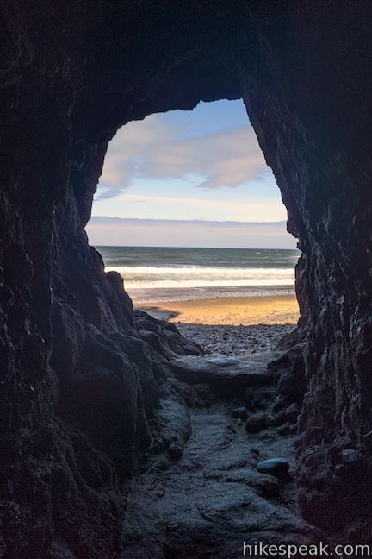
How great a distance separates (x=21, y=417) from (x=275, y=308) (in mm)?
20689

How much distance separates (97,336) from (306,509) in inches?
147

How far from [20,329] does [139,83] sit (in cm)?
477

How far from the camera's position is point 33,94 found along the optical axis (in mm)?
4000

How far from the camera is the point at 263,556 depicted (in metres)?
3.90

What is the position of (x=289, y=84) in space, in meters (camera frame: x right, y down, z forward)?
(1.20, -2.26, 4.67)

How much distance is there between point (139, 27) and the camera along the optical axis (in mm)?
5453

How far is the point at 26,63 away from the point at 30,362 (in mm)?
2855

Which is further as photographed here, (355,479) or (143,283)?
(143,283)

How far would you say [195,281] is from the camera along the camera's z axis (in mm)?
39031

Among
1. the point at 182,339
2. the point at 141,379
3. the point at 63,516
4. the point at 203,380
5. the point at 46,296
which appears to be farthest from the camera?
the point at 182,339

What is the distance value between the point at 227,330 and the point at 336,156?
12597 millimetres

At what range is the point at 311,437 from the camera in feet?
18.2

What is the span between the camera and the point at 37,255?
4.58m

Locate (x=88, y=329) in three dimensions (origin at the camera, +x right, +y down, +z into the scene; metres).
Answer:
(-1.52, 0.78, 6.28)

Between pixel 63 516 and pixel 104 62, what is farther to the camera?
pixel 104 62

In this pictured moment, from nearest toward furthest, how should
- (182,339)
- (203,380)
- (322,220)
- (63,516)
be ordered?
(63,516) < (322,220) < (203,380) < (182,339)

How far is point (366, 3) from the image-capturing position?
11.5ft

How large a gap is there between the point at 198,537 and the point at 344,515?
152 centimetres

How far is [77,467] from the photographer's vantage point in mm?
4445

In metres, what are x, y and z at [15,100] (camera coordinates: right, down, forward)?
(-1.58, -1.66, 3.73)

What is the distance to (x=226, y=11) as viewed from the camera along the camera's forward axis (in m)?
5.29

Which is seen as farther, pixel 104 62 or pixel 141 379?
pixel 141 379
